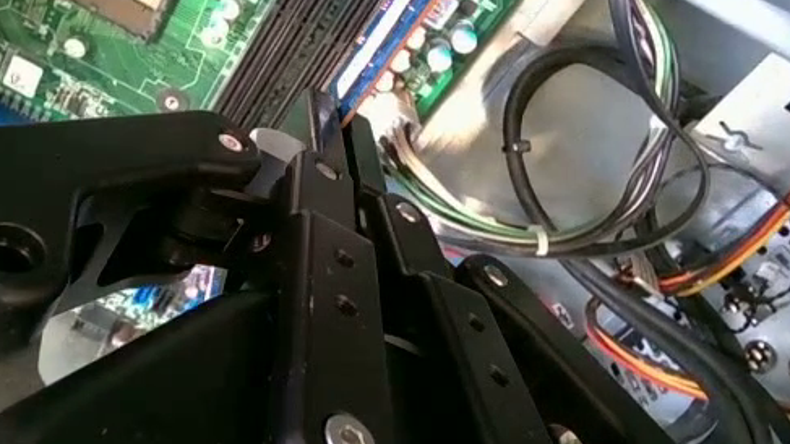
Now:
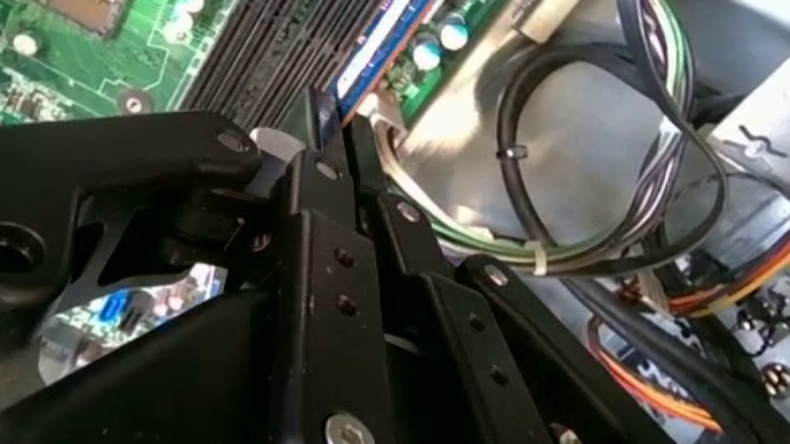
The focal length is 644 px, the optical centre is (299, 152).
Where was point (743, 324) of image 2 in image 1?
[730, 307]
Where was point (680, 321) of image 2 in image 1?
[669, 300]
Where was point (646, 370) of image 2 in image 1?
[641, 349]
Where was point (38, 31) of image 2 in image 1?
[86, 35]
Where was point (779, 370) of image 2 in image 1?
[762, 347]
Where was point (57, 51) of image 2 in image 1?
[103, 53]
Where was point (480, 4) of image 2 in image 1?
[489, 11]
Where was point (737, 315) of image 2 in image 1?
[724, 298]
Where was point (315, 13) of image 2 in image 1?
[339, 20]
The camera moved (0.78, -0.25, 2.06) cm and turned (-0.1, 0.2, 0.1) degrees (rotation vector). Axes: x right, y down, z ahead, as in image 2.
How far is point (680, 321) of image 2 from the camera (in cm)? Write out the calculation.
In image 1: (669, 300)
Lens distortion: small
Corrected for the turn = (669, 300) rotated by (0.1, -0.2, -0.1) degrees = (666, 298)
Disparity in y = 298 - 321 = -23 px
Pixels from centre = 298 - 152 = 146 px
Depth = (focal length * move down - pixels from centre * move ahead) / disparity = (644 * (-0.25) - 146 * 2.06) / (-23) = (-161 - 300.76) / (-23) = -461.76 / (-23) = 20.1 cm
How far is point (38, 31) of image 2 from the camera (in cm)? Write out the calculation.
In image 1: (86, 35)
Lens distortion: small
Corrected for the turn = (86, 35) rotated by (0.1, -0.2, -0.1) degrees = (83, 34)
Disparity in x = 83 - 38 = 45 px
Pixels from centre = 83 - 299 = -216 px
Depth = (focal length * move right - pixels from centre * move ahead) / disparity = (644 * 0.78 - (-216) * 2.06) / 45 = (502.32 - (-444.96)) / 45 = 947.28 / 45 = 21.1 cm
